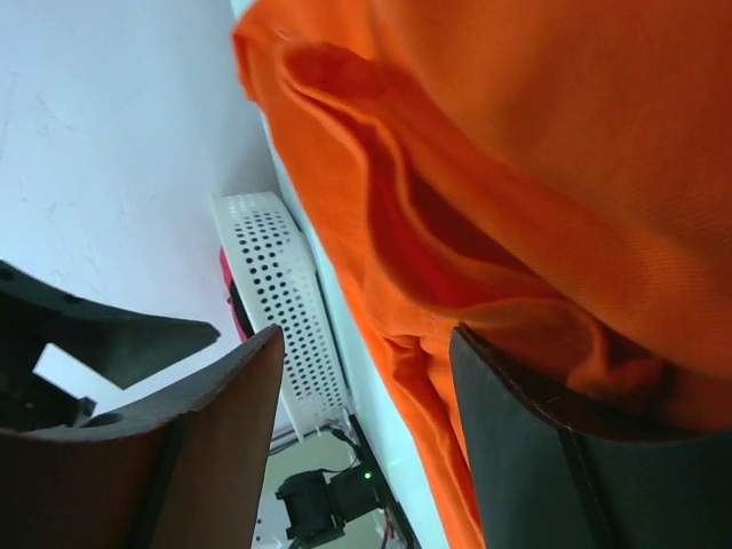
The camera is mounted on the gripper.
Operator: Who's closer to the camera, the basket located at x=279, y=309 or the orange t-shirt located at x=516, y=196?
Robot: The orange t-shirt
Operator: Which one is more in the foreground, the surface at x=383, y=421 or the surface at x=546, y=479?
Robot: The surface at x=546, y=479
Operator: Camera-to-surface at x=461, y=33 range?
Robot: 84 mm
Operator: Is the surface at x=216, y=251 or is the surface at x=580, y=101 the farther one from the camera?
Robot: The surface at x=216, y=251
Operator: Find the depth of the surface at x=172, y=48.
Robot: 497 mm
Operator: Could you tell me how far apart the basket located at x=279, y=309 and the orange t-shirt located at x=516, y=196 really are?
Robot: 419 mm
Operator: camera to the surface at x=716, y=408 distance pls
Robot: 75 mm
